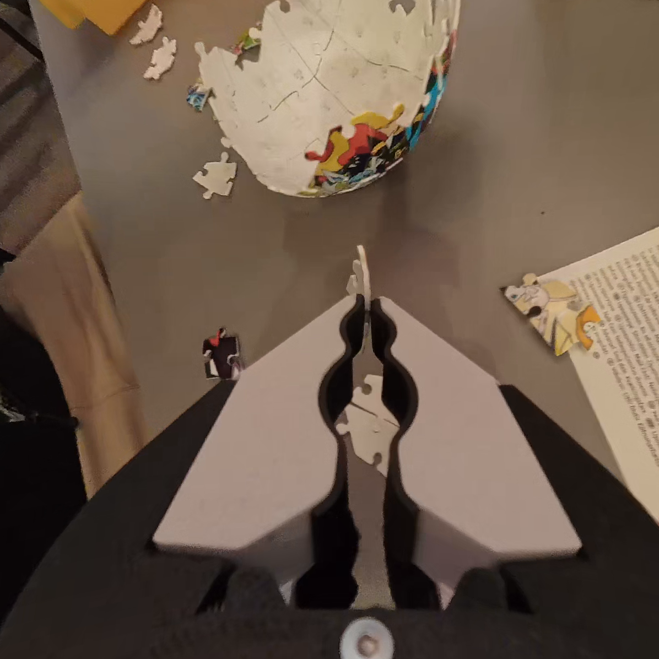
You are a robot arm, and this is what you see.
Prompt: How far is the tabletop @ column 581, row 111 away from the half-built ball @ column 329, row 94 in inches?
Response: 4.8 inches

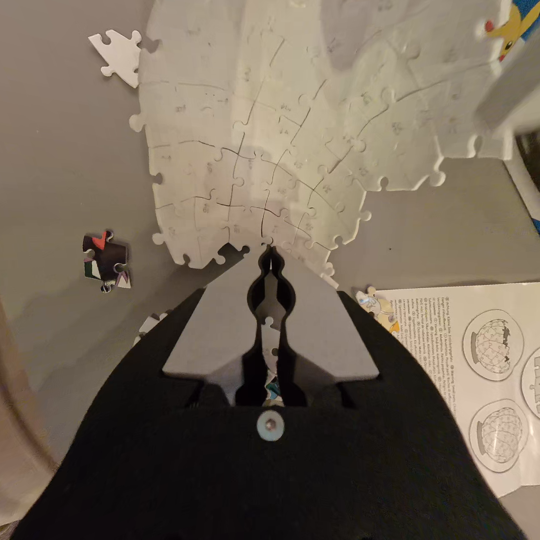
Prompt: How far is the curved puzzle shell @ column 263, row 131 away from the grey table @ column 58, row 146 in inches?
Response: 5.3 inches

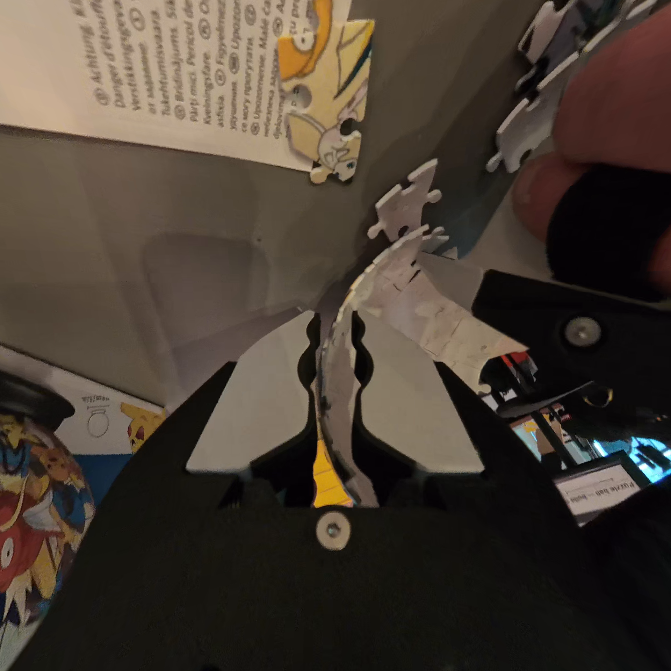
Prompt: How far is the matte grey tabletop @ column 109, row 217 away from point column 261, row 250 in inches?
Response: 1.9 inches

